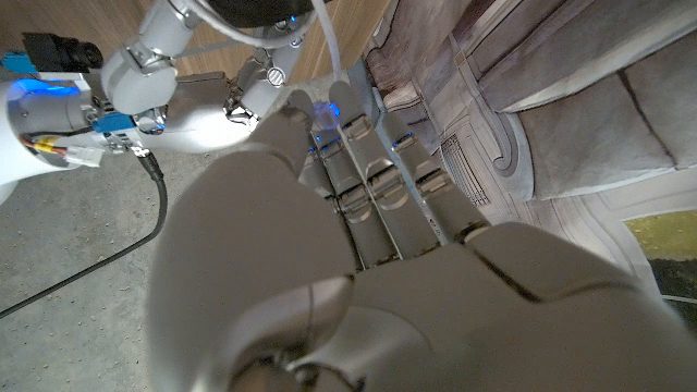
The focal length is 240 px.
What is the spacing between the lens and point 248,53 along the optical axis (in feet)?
1.852

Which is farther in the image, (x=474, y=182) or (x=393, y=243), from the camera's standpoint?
(x=474, y=182)

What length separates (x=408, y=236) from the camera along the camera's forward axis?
110mm

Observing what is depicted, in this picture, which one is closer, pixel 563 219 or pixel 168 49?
pixel 168 49

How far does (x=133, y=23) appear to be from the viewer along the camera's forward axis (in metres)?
0.385

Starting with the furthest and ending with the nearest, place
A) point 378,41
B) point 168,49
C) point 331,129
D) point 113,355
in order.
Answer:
point 378,41, point 113,355, point 168,49, point 331,129

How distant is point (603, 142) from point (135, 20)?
73.9 centimetres

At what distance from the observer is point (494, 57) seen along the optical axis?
0.469m

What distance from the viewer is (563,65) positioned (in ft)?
1.256

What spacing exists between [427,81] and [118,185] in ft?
2.745

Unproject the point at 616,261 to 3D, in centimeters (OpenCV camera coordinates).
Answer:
(48.8, 9.8, 43.2)

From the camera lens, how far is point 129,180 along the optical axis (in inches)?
24.19

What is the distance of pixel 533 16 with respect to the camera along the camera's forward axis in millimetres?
399

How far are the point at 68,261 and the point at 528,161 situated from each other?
3.369 feet

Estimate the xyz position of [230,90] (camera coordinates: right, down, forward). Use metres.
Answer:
(-0.107, -0.097, 0.231)

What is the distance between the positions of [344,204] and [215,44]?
0.517 m

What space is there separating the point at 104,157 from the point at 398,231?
800mm

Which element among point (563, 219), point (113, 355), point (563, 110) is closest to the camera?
point (563, 110)

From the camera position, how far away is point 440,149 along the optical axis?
707mm

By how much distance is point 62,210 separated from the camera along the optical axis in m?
0.564

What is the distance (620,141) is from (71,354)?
108.7 cm

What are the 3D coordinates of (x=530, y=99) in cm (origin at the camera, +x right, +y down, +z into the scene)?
(34.5, -17.3, 44.6)

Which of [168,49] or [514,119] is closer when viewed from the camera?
[168,49]
